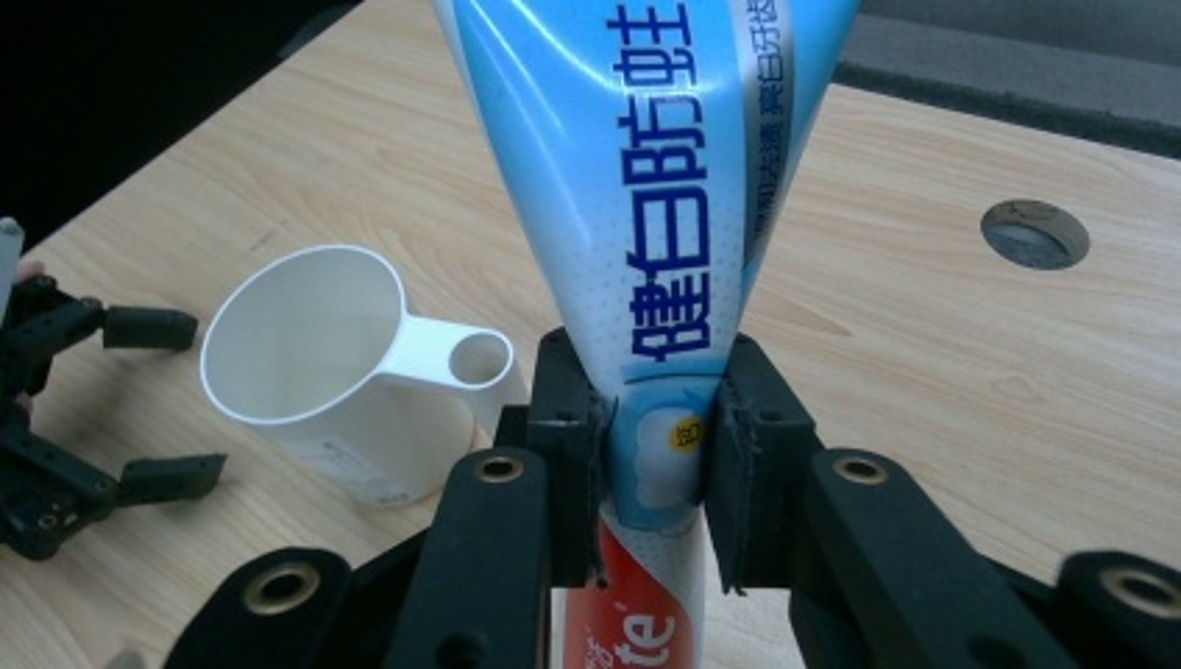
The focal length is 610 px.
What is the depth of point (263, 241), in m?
0.38
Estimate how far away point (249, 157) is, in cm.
42.9
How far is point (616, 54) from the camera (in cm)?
7.0
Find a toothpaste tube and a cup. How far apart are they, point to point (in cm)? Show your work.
Toothpaste tube: at (644, 98), depth ≈ 7.1 cm
Cup: at (363, 383), depth ≈ 19.2 cm
Offset in the image plane ≈ 8.9 cm
Depth offset = 19.2 − 7.1 = 12.1 cm
Total distance = √(offset in the image plane² + depth offset²) = √(8.9² + 12.1²) = 15.0 cm
